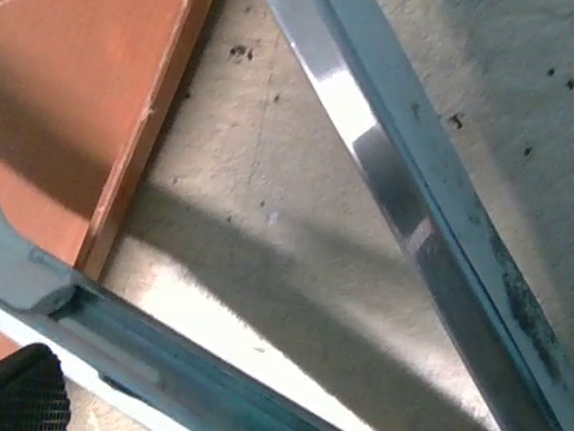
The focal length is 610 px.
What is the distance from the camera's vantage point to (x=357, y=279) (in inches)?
4.53

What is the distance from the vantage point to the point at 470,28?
0.097 m

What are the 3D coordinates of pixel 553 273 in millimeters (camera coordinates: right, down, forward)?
(44, 10, 98)

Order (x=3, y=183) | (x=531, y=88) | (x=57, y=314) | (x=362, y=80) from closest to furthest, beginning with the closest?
(x=362, y=80)
(x=531, y=88)
(x=57, y=314)
(x=3, y=183)

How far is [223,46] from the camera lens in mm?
120

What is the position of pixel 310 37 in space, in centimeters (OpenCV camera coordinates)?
(0.3, -2.2, 7.5)

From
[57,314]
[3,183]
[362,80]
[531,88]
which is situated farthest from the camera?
[3,183]

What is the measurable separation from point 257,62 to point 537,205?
0.192 feet

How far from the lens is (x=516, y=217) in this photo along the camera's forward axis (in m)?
0.099

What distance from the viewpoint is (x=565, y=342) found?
0.099 m

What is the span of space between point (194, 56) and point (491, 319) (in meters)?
0.081

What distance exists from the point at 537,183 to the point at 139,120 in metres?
0.079

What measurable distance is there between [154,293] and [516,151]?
3.33 inches

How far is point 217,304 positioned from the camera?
13.2 centimetres

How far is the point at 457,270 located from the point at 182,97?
0.075 m

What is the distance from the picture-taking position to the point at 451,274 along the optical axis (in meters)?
0.074

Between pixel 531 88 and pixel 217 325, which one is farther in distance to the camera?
pixel 217 325

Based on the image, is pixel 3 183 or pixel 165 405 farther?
pixel 3 183

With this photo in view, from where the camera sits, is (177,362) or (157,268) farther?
(157,268)

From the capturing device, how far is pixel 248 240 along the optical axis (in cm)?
12.5

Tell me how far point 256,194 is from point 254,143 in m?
0.010

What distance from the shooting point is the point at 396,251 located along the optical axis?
110mm

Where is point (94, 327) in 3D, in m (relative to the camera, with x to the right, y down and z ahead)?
(-0.036, 0.021, 0.117)
